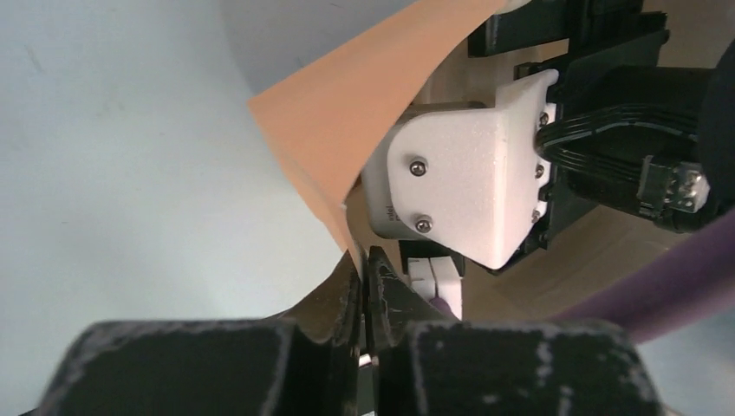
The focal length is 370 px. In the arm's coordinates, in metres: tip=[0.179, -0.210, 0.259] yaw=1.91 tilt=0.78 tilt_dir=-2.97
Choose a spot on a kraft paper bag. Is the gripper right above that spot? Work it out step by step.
Kraft paper bag: pixel (341, 133)
Where the gripper would land: (331, 199)
Offset right in the picture ≈ -0.012 m (as if seen from straight overhead; perspective puts the point's pixel right of the landing spot)
Offset up in the picture ≈ 0.045 m
Picture right, in the arm's axes = (cos(yaw), sin(yaw)) = (cos(1.91), sin(1.91)) = (-0.333, 0.943)
Picture up, in the arm's axes = (-sin(yaw), cos(yaw)) = (-0.943, -0.333)
Move = offset right · picture right + offset up · picture up = -0.012 · (-0.333, 0.943) + 0.045 · (-0.943, -0.333) = (-0.038, -0.026) m
Goal = tip + move = (0.179, -0.210) + (-0.038, -0.026) = (0.141, -0.236) m
Distance to move = √((-0.038)² + (-0.026)²) = 0.046 m
Lined up (within 0.02 m)? 0.046 ≥ 0.02, so no
